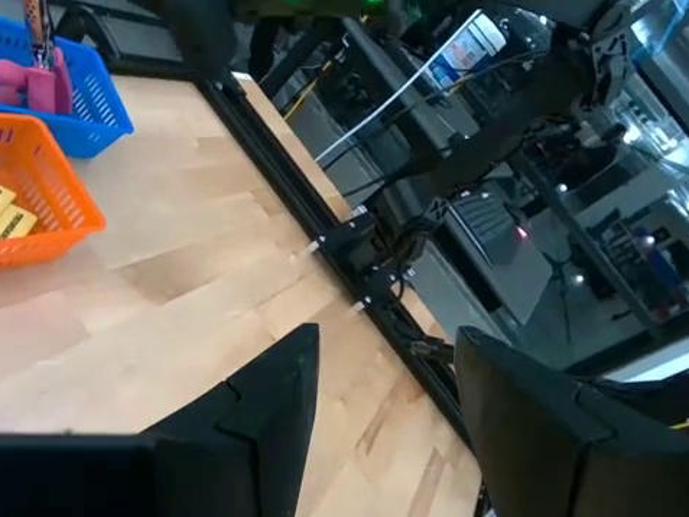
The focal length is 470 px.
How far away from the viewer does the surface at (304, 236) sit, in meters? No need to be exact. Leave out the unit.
0.69
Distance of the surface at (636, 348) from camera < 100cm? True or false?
False
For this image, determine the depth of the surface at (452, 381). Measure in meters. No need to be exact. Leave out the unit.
0.71
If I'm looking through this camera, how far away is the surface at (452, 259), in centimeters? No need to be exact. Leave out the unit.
107
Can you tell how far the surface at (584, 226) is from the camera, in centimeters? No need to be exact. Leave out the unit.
328
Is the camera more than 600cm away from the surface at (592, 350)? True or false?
False
